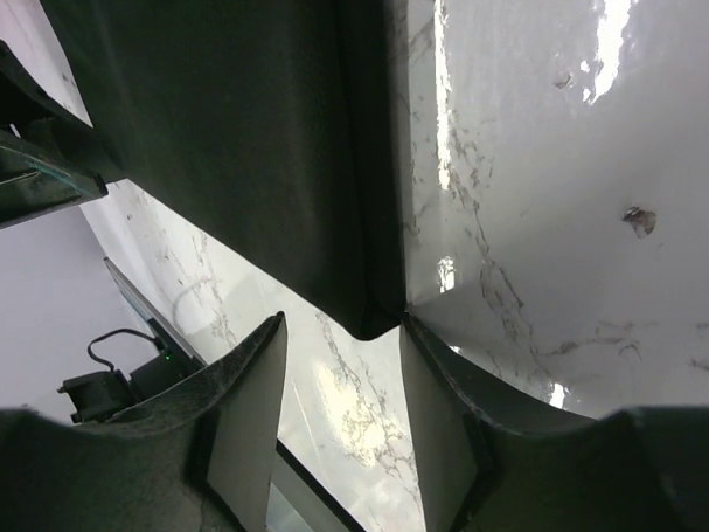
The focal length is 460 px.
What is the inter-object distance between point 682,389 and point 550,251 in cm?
3.6

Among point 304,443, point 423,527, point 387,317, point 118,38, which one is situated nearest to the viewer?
point 387,317

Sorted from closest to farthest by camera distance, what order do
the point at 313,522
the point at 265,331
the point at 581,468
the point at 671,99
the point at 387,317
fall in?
the point at 581,468 → the point at 671,99 → the point at 265,331 → the point at 387,317 → the point at 313,522

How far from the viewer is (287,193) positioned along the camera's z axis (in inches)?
5.32

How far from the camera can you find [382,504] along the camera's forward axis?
27.7 cm

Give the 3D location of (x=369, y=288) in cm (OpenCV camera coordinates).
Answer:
(0.5, 0.7, 13.7)

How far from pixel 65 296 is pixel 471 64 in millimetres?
884

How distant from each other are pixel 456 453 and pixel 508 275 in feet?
0.159

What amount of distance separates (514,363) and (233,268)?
183mm

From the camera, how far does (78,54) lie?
23.7 centimetres

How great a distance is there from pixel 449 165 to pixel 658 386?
0.064 m

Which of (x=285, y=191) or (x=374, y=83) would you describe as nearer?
(x=374, y=83)

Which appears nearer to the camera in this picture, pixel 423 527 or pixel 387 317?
pixel 387 317

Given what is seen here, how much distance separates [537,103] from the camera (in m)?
0.082

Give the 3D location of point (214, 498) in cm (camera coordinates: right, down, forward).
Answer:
(-2.1, 3.5, 6.9)

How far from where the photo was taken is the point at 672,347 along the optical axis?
0.284 ft

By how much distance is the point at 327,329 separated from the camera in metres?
0.206

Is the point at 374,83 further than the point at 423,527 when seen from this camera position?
No

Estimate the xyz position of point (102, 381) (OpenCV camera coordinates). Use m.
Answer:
(-0.314, 0.144, 0.561)

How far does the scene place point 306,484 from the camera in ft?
1.370

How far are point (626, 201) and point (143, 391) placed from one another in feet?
1.994

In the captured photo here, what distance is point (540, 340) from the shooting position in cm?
11.1

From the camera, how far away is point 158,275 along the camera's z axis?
1.538ft
